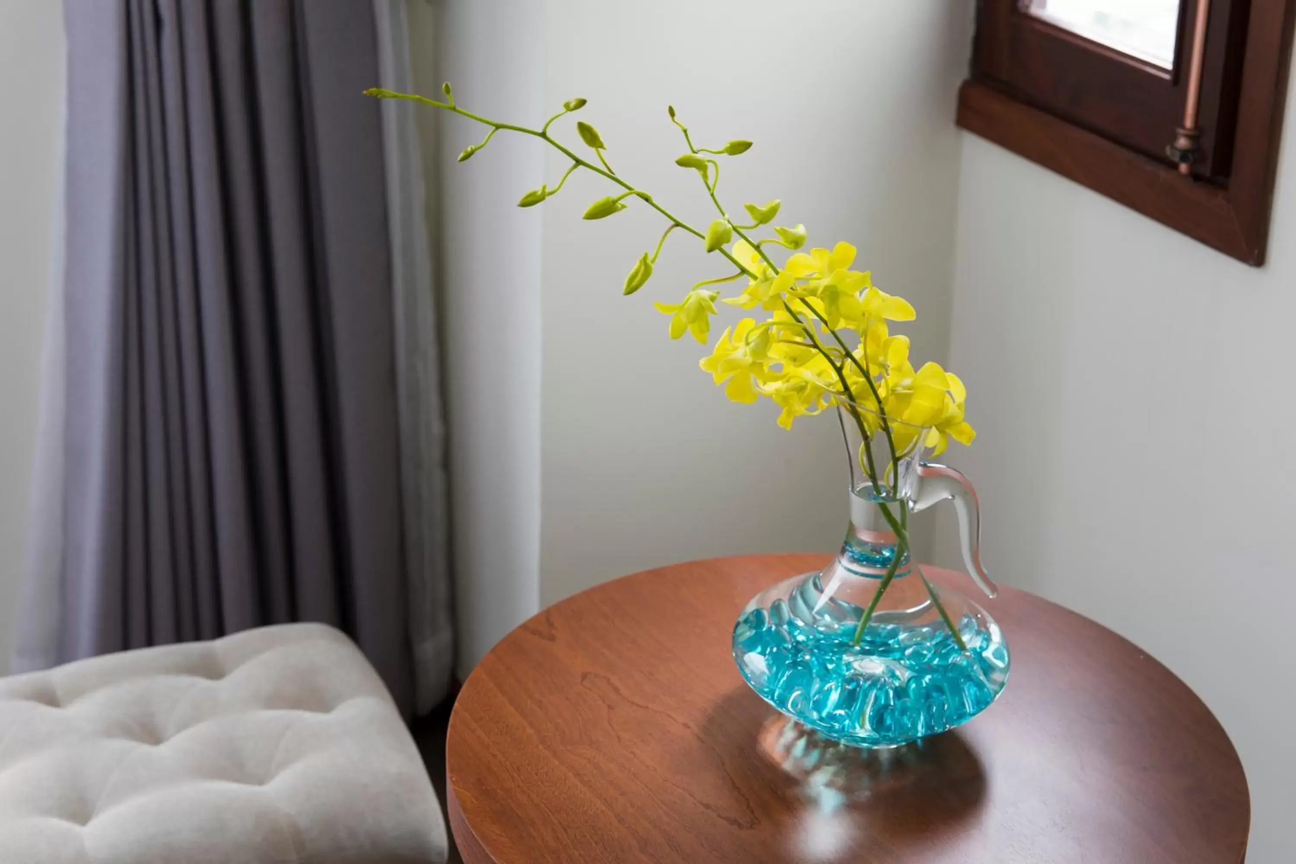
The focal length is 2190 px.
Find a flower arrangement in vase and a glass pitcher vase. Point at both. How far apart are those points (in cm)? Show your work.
Flower arrangement in vase: pixel (889, 427), depth ≈ 156.0 cm
Glass pitcher vase: pixel (879, 609), depth ≈ 161.7 cm
Gap in the image plane ≈ 13.5 cm
Depth gap = 161.7 - 156.0 = 5.7 cm
Distance = sqrt(gap in the image plane^2 + depth gap^2) = sqrt(13.5^2 + 5.7^2) = 14.7 cm
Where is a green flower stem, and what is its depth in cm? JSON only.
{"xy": [567, 153], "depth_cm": 151.0}
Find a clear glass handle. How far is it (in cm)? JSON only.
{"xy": [966, 509], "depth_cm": 161.2}
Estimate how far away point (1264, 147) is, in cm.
183.2
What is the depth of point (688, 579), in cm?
191.9
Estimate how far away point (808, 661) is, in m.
1.637
